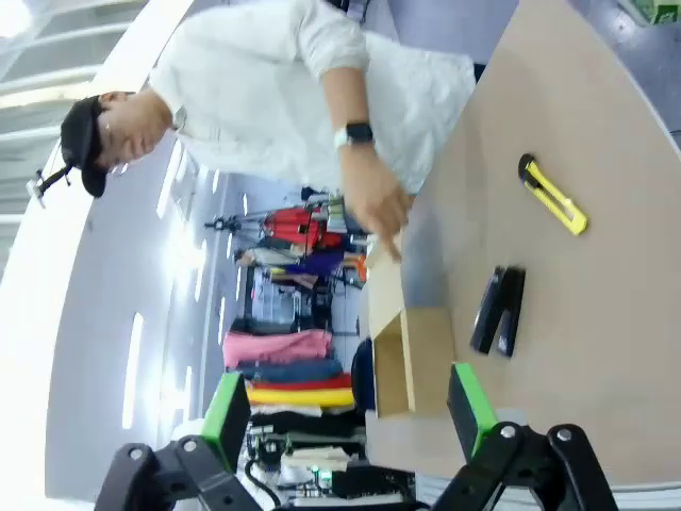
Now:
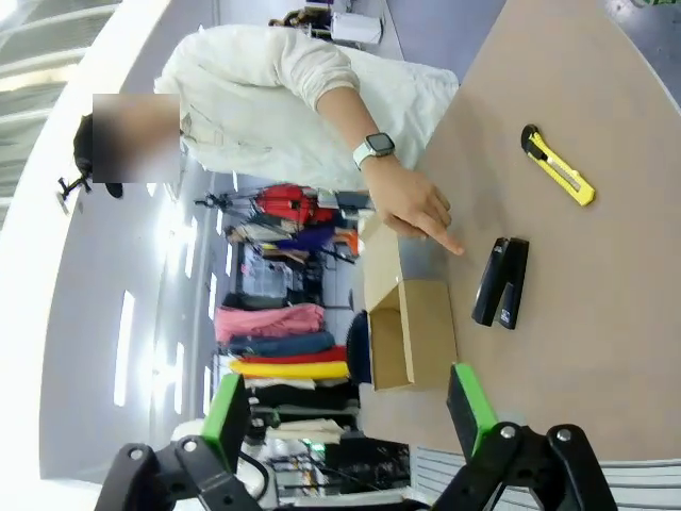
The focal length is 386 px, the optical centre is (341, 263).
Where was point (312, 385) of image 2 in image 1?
[319, 413]
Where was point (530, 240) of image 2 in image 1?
[526, 268]
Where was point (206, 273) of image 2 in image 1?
[216, 297]
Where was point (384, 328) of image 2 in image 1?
[388, 354]
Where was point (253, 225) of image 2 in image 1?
[263, 248]
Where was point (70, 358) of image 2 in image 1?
[78, 378]
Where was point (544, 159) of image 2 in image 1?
[539, 188]
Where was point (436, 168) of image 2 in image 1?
[438, 197]
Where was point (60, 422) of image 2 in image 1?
[66, 440]
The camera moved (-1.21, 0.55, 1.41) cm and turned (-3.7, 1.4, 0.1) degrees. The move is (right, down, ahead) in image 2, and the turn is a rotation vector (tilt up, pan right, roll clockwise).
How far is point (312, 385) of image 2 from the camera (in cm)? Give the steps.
Same point in image 1: (319, 413)
Lens distortion: too large to triangulate
Estimated depth ≈ 208.1 cm
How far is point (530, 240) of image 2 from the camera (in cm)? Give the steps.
Same point in image 1: (526, 268)
Lens distortion: too large to triangulate
Estimated depth ≈ 44.1 cm
